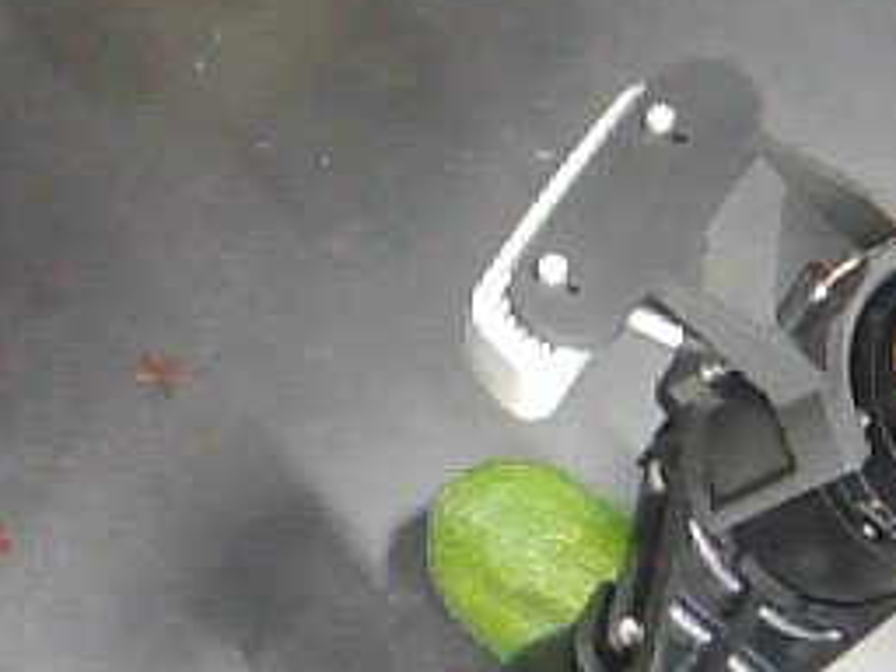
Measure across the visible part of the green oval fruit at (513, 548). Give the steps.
Real size ≈ 5.0 cm
Endpoints: (454, 614), (577, 480)
Size in pixels = √((577 − 454)² + (614 − 480)²) = 182 px
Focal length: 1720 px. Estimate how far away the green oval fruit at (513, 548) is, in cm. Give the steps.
Distance = focal length × real size ÷ size in pixels = 1720 × 5.0 ÷ 182 = 47.3 cm
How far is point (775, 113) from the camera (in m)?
0.57
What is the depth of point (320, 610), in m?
0.50
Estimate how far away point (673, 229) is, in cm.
32.9
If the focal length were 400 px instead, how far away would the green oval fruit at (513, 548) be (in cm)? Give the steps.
Distance = focal length × real size ÷ size in pixels = 400 × 5.0 ÷ 182 = 11.0 cm
